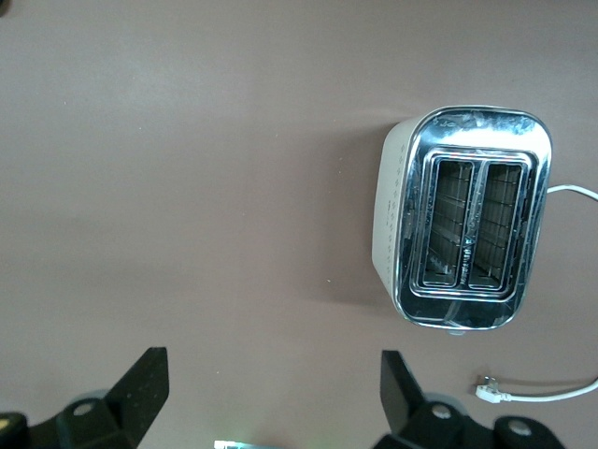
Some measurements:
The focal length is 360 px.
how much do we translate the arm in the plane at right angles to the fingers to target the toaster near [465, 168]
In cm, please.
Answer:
Right: 19.5cm, then up: 9.5cm.
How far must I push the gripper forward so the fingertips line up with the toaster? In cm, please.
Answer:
Roughly 24.5cm.
